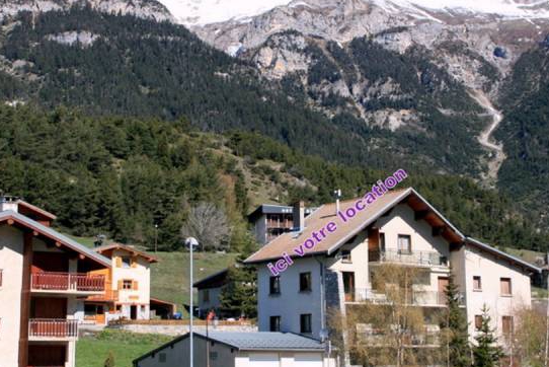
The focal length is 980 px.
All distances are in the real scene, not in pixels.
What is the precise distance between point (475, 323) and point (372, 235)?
9244mm

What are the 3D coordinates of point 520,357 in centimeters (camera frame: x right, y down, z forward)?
(1548, 1094, 6241)

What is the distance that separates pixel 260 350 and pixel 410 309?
896cm

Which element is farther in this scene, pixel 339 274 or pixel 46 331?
pixel 339 274

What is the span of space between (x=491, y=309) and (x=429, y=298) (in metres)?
5.38

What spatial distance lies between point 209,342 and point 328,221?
1436 centimetres

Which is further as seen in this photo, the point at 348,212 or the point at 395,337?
the point at 348,212

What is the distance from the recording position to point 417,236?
6613 centimetres

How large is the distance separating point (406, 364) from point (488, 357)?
4.57 m

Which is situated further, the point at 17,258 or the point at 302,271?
the point at 302,271

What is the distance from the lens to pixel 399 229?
65360 mm

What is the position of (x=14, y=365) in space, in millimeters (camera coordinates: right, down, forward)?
(-13366, 9348, 50880)

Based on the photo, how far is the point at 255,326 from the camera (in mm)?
79448

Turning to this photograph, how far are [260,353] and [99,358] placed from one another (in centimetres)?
1318

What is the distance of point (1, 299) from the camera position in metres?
51.1

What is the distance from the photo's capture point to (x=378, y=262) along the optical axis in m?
63.2

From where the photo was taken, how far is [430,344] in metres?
58.5

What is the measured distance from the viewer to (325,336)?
60.0 metres

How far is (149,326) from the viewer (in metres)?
80.0

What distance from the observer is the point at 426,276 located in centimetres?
6510

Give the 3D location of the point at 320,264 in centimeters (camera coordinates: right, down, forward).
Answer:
(289, 505, 6188)
